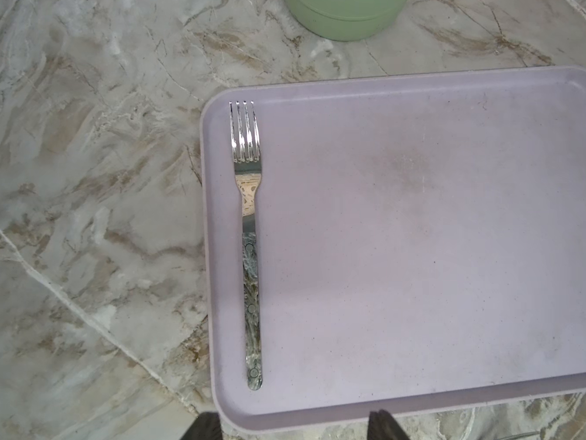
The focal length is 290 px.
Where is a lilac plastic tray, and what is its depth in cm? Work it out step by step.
Position in the image: (461, 281)
Opposite edges: (410, 76), (450, 408)
Size in the image = sqrt((450 - 410)^2 + (408 - 76)^2) = 334 px
True size: about 27.3 cm
Depth = focal length * true size / size in the image = 290 * 27.3 / 334 = 23.7 cm
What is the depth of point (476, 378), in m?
0.24
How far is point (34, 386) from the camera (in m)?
0.23
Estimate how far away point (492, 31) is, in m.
0.30
